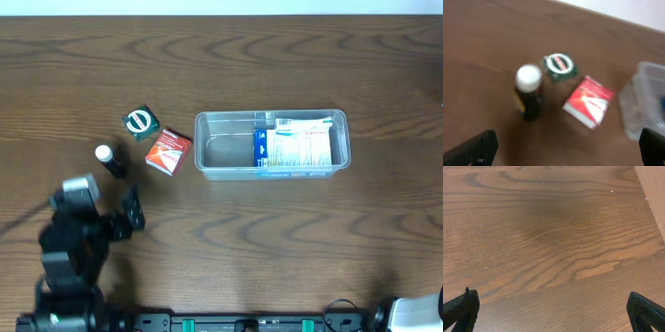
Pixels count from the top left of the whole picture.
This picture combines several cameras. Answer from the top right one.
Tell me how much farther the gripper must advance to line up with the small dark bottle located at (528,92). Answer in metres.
0.098 m

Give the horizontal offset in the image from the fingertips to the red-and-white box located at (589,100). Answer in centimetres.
4.6 cm to the right

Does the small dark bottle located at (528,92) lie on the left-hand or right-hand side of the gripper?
Left

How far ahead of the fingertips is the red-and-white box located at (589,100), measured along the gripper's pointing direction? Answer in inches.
6.6 in

